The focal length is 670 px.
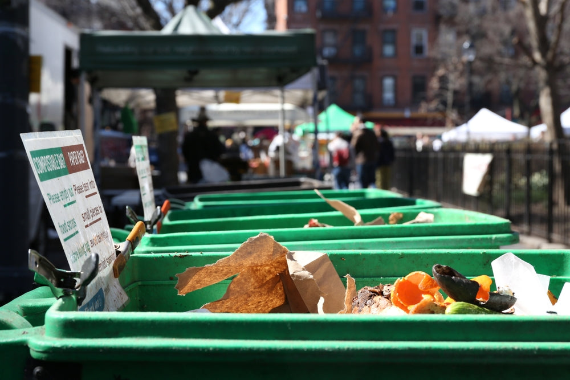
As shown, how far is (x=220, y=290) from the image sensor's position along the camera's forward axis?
2.31 m

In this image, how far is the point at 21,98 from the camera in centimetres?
516

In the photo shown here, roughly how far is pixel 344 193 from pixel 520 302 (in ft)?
10.4

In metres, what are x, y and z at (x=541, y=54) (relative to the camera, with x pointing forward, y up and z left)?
(14.72, 3.00, -5.67)

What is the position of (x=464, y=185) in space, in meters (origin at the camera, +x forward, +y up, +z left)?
(13.51, 0.09, -3.65)

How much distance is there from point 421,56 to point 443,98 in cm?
395

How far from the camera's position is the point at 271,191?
6.25 meters

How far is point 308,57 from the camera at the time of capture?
25.2ft

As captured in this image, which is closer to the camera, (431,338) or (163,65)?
(431,338)

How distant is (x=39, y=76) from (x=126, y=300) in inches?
173

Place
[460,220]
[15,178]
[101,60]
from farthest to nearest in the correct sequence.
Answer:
[101,60] > [15,178] > [460,220]

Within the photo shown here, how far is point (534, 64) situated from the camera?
14.9m

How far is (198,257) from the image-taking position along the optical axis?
2314mm

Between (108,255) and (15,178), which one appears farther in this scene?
(15,178)

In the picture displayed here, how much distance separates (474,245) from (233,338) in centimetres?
190

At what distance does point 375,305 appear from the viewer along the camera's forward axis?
206 cm

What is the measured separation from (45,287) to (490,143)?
12803 mm

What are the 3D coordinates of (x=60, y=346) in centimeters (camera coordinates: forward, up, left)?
(144, -34, 49)

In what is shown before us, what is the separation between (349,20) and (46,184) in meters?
52.4

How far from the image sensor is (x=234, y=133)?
55.2 m

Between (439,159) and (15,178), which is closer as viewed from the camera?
(15,178)

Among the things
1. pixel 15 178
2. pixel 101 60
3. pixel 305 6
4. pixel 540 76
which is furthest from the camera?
pixel 305 6

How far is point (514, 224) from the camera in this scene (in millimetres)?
12469
